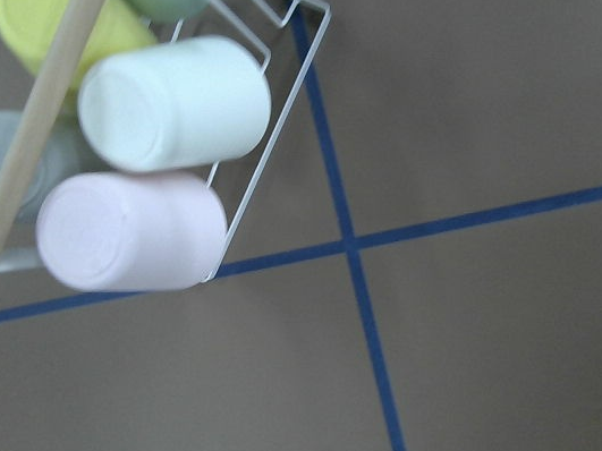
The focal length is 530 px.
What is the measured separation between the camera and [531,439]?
375mm

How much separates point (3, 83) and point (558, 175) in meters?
0.437

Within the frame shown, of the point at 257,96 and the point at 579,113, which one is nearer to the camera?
the point at 257,96

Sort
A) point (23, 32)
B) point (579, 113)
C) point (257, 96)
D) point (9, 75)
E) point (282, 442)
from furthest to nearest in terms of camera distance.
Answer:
1. point (9, 75)
2. point (282, 442)
3. point (579, 113)
4. point (257, 96)
5. point (23, 32)

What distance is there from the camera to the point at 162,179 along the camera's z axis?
0.934 feet

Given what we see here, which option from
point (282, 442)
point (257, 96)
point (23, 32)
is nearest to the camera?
point (23, 32)

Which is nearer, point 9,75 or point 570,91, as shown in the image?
point 570,91

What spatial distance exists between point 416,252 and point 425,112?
101mm

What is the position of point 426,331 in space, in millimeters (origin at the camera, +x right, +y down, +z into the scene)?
(92, 77, 384)

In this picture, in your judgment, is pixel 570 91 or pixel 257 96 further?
pixel 570 91

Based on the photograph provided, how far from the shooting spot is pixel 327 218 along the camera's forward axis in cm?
39.4

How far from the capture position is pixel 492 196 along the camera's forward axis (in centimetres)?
37.6

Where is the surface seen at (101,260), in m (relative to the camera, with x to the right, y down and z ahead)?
(-0.094, 0.016, 0.249)

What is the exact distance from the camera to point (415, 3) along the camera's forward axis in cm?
38.1

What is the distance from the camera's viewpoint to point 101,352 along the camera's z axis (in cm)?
42.4

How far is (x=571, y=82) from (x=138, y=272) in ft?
1.029

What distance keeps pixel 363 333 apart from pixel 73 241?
0.221 meters

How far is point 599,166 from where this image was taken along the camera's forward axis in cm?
36.5

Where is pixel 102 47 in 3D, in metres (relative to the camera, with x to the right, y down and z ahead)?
(-0.099, -0.089, 0.262)

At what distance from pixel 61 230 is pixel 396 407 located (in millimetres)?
265

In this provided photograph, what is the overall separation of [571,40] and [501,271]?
0.168 metres

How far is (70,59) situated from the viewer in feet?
0.797

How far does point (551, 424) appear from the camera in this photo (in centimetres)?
37.2
